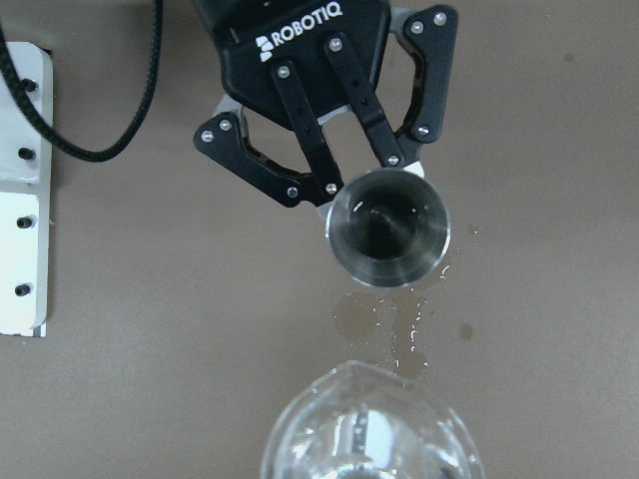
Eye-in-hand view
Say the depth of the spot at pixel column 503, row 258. I'd say 0.380 m.
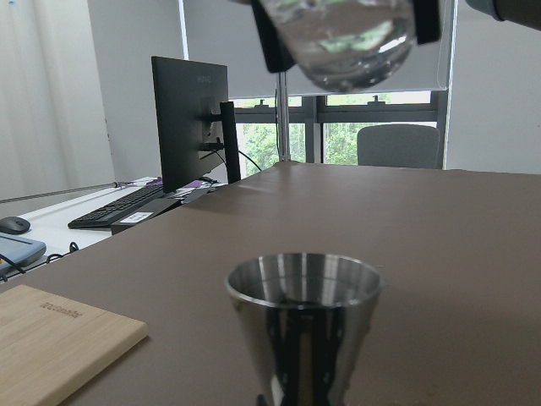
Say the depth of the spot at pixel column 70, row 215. I'd say 1.272 m.
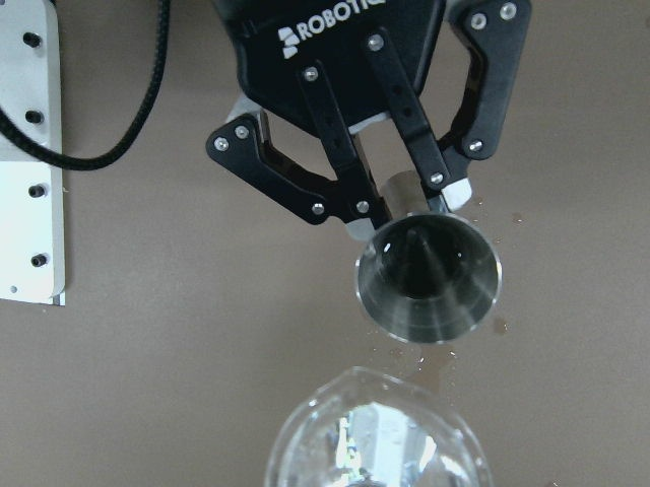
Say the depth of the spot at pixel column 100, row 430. I'd say 0.442 m.
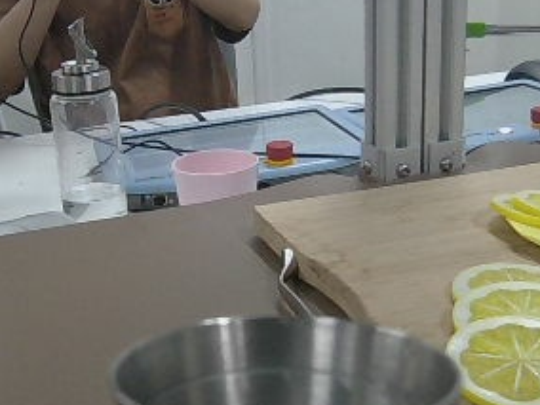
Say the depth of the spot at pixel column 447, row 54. I'd say 0.593 m.
